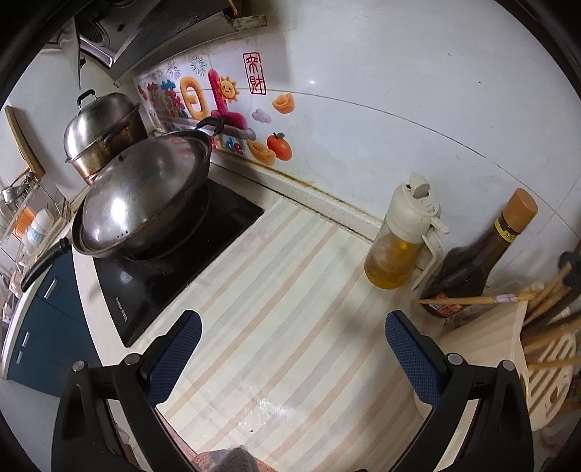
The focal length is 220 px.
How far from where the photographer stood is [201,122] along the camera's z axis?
41.3 centimetres

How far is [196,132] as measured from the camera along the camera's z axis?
0.392m

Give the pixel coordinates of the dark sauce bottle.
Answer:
(472, 265)

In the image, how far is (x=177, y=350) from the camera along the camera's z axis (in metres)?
0.080

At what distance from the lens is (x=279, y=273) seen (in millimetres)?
373

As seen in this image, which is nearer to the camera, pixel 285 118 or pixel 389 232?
pixel 389 232

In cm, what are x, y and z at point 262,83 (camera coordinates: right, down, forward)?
(-5.2, -26.7, 29.1)

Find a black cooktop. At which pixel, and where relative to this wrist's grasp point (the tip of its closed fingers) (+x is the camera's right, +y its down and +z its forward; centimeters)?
(174, 280), offset (-22.6, 2.7, 24.8)

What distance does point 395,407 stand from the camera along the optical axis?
233mm

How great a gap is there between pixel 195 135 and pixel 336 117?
0.961 ft

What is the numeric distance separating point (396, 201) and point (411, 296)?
0.182 meters

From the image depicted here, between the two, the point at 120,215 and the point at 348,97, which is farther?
the point at 120,215

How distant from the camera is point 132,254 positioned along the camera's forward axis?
1.009 feet

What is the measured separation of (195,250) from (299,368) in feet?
0.952

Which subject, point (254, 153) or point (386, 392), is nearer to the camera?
point (386, 392)

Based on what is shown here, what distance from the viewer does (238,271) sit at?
382 millimetres

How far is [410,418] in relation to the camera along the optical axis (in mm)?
218

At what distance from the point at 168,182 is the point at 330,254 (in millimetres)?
307

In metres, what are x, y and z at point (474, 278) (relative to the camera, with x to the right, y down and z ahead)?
(0.222, 0.038, 0.209)
